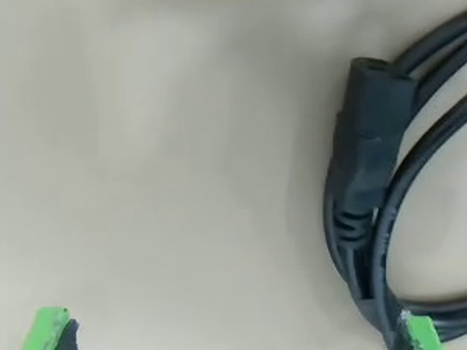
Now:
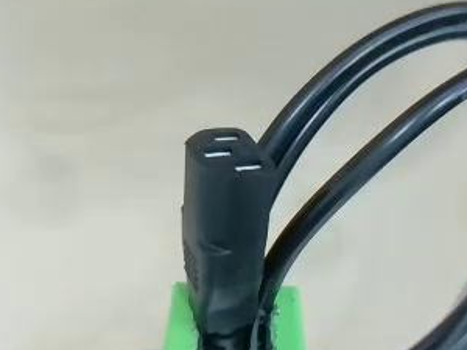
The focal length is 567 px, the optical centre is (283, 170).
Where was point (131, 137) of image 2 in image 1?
[9, 330]
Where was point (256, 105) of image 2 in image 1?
[198, 333]
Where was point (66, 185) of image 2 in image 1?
out of view
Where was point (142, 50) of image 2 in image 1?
[48, 224]
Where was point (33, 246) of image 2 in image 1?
out of view
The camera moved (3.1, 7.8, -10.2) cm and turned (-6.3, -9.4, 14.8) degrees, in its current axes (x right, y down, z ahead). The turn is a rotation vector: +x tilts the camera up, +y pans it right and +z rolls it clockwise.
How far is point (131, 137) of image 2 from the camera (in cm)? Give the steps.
Same point in image 1: (9, 330)
Lens distortion: too large to triangulate
Depth ≈ 31.3 cm
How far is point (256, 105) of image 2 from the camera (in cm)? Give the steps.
Same point in image 1: (198, 333)
Lens distortion: too large to triangulate
Depth ≈ 31.7 cm
